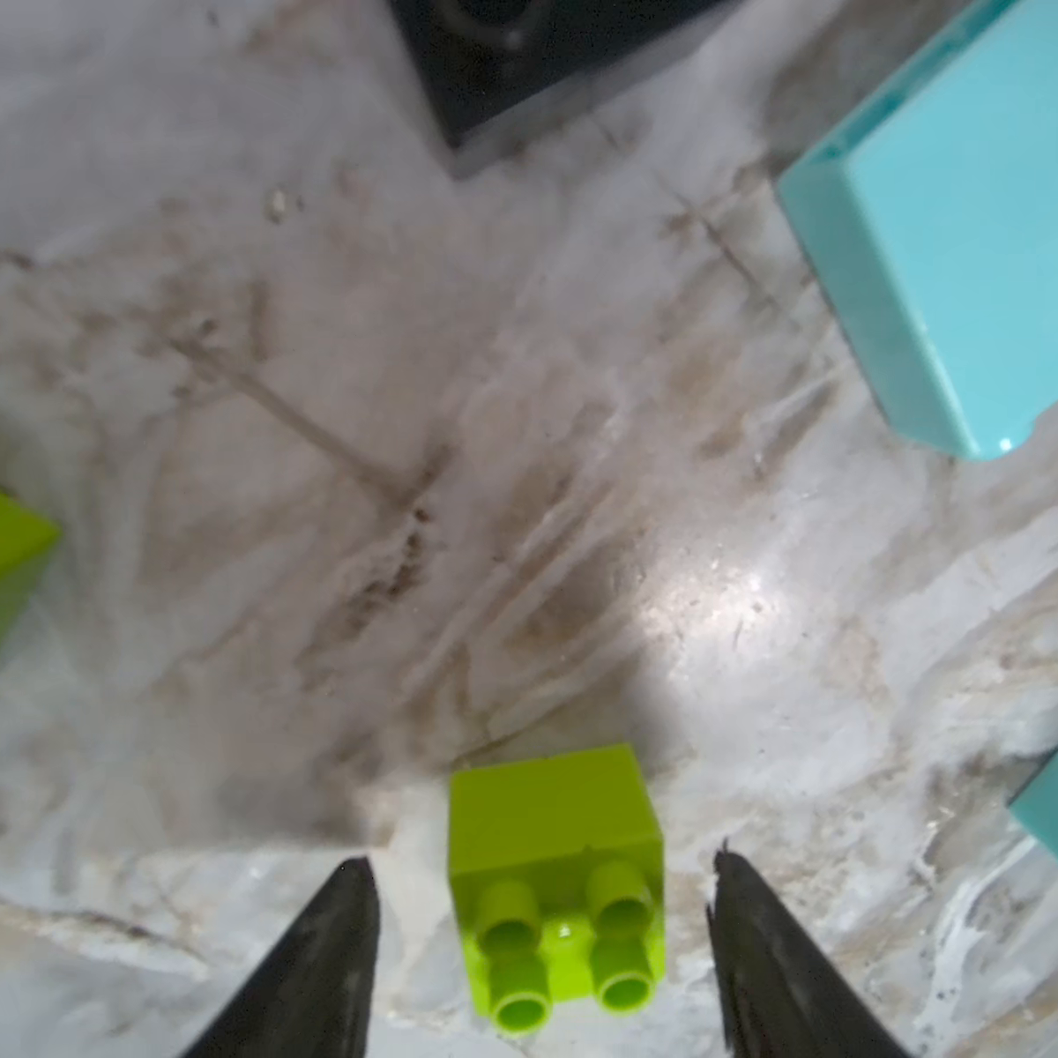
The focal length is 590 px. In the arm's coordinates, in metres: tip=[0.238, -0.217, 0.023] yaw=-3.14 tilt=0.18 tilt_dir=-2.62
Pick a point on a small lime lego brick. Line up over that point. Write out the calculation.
Small lime lego brick: pixel (553, 823)
Where the gripper would land: (546, 886)
Offset right in the picture ≈ 0.001 m
Offset up in the picture ≈ 0.013 m
Picture right, in the arm's axes = (cos(yaw), sin(yaw)) = (cos(-3.14), sin(-3.14)) = (-1.000, -0.002)
Picture up, in the arm's axes = (-sin(yaw), cos(yaw)) = (0.002, -1.000)
Move = offset right * picture right + offset up * picture up = 0.001 * (-1.000, -0.002) + 0.013 * (0.002, -1.000) = (-0.001, -0.013) m
New position = tip + move = (0.238, -0.217) + (-0.001, -0.013) = (0.237, -0.230) m
Length of the move = sqrt((-0.001)^2 + (-0.013)^2) = 0.013 m
Already lined up (within 0.02 m)? 0.013 < 0.02, so yes
